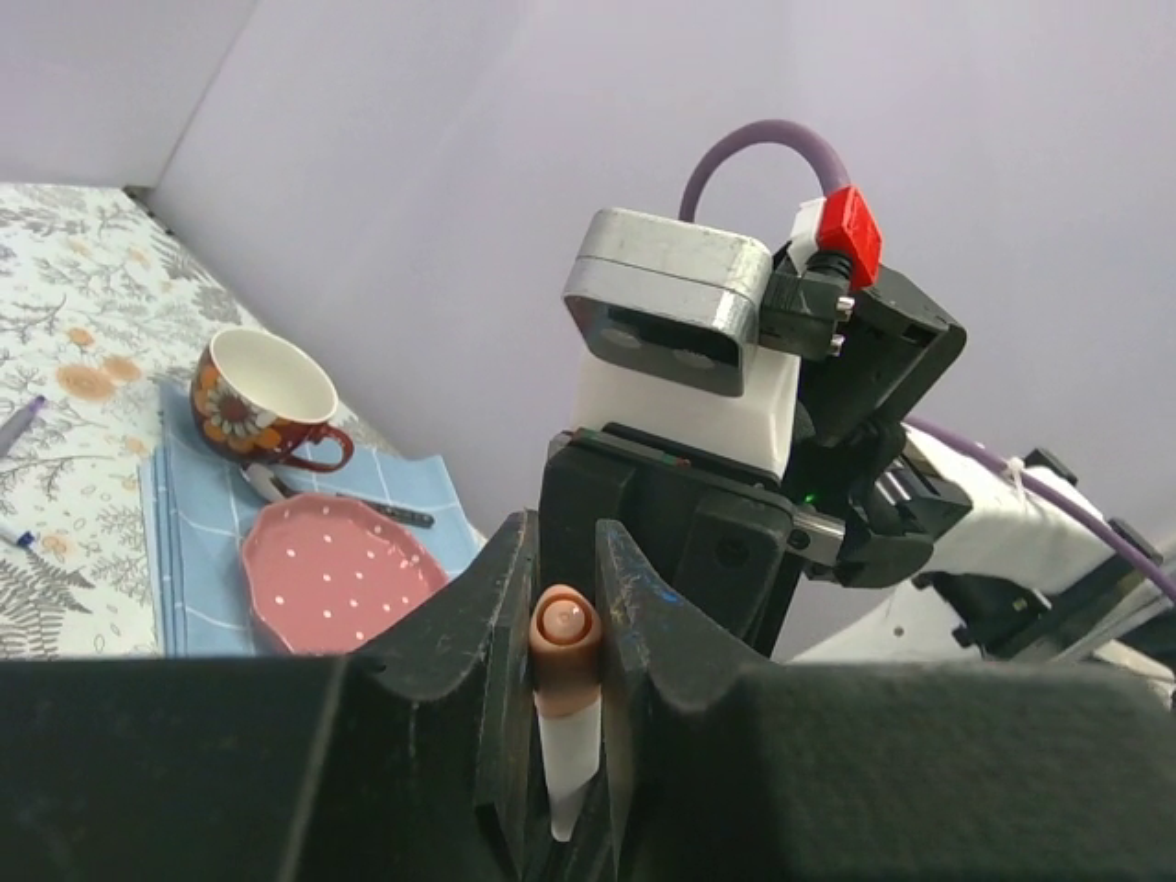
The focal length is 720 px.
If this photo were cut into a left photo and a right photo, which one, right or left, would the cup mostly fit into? Left
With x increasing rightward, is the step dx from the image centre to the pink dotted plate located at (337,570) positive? No
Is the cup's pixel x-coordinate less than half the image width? Yes
